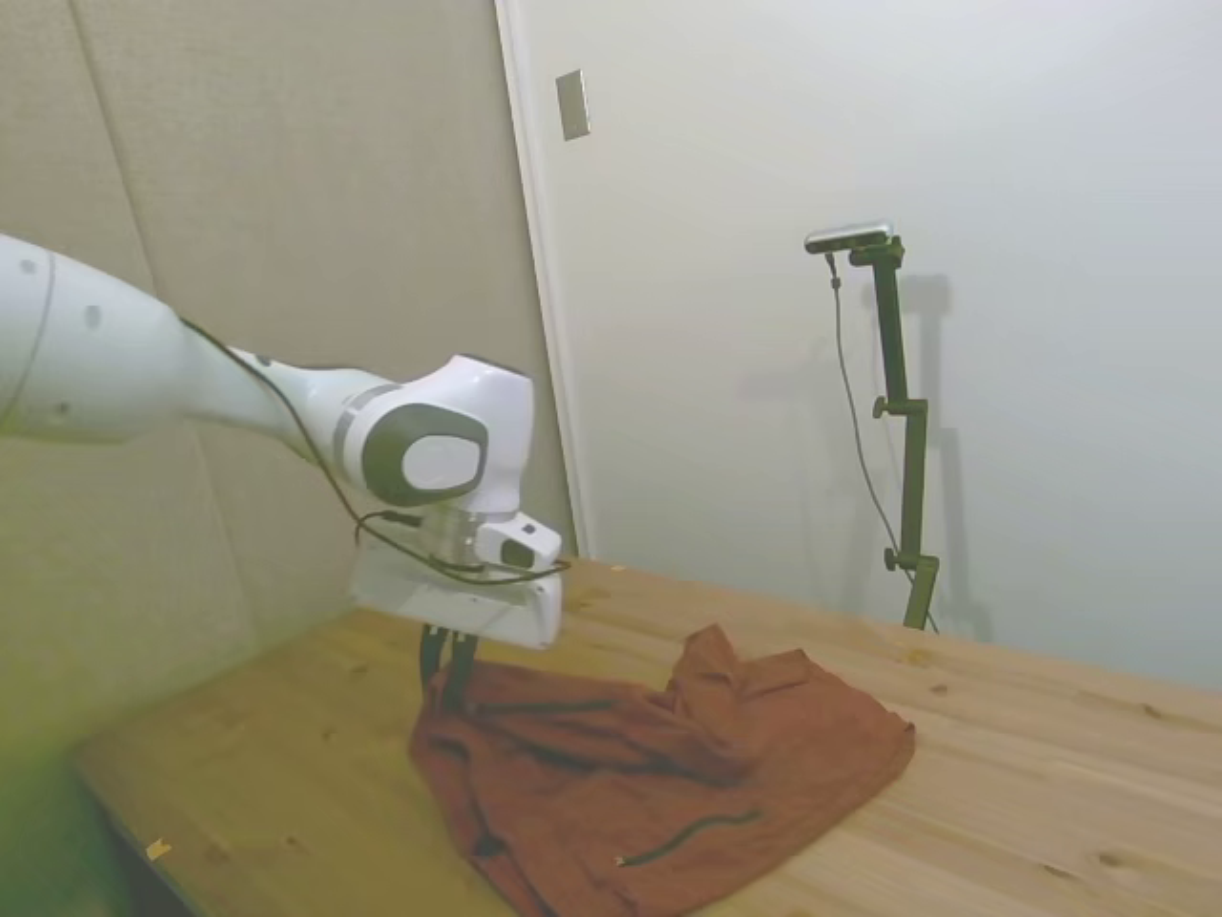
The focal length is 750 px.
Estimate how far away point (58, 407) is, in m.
0.416
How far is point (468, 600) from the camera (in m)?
0.699
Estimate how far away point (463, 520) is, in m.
0.660
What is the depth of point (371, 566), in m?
0.709
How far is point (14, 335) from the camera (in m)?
0.390
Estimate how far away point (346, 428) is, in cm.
59.2
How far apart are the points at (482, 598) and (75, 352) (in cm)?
38.4
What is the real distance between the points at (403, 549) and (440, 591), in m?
0.052
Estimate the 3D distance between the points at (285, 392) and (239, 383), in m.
0.041
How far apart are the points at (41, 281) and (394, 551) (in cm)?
36.5
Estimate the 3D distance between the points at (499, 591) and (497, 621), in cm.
2.9
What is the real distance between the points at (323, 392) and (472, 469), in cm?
14.5
